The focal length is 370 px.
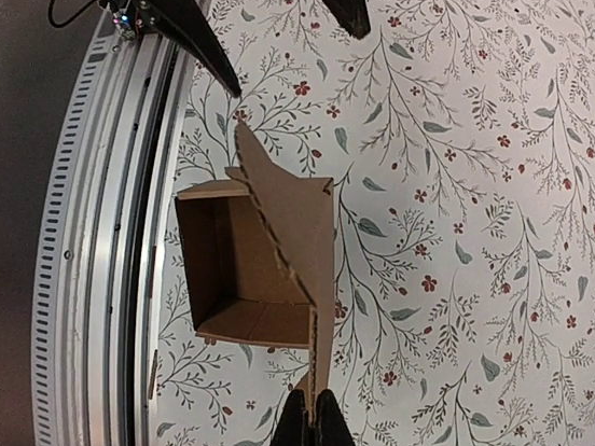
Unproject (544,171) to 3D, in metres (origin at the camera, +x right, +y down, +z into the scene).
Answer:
(0.304, -0.062, 0.379)

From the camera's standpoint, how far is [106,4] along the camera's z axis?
1.343 feet

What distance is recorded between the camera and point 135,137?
39.4 centimetres

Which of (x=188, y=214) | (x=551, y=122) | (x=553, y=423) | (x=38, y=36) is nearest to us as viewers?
(x=188, y=214)

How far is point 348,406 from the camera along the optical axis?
1.107 ft

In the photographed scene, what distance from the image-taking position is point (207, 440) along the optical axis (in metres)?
0.33

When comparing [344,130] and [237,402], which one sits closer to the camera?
[237,402]

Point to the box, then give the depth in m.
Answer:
(251, 272), 0.292 m

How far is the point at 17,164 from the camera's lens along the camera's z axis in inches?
15.38

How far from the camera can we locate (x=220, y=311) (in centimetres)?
28.6

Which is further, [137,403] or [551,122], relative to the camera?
[551,122]

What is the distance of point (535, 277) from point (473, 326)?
0.10 meters

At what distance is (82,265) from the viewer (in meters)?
0.37

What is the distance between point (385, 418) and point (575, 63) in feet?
1.84

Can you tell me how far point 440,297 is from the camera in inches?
14.00

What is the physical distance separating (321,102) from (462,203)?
19.2 centimetres

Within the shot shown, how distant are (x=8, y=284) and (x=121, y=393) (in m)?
0.20

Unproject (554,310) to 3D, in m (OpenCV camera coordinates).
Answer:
(0.299, 0.104, 0.348)
